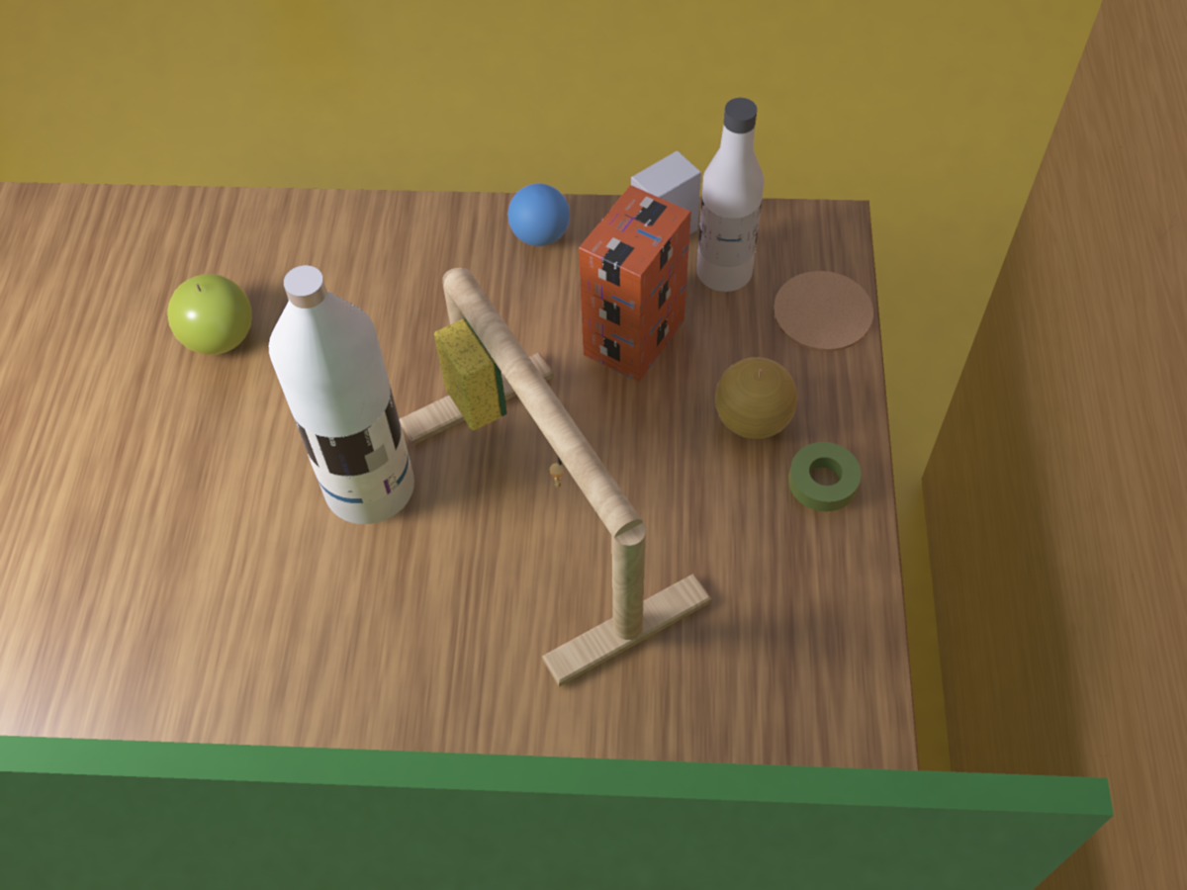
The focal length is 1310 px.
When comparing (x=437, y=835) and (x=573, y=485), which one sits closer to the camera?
(x=437, y=835)

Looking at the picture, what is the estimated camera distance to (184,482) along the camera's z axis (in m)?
1.279

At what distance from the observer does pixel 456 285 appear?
1.143m

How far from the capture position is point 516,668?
1169 millimetres

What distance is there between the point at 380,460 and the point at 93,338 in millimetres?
411

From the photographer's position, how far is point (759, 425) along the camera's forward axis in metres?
1.246

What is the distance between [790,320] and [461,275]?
0.390 metres

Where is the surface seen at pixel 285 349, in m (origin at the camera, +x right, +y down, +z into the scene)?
(-0.247, -0.076, 1.047)

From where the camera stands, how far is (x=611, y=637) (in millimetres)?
1170

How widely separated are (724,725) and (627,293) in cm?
40.3

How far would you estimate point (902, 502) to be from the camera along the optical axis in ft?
6.420

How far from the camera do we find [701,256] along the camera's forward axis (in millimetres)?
1371

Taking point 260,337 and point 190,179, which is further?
point 190,179

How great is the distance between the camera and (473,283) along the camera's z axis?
3.752ft

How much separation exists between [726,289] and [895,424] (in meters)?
0.733

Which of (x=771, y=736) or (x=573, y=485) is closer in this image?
(x=771, y=736)

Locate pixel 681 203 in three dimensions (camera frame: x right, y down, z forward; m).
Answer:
(0.092, -0.255, 1.379)

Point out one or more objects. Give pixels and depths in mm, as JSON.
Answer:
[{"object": "bottle", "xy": [341, 400], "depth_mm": 1077}]
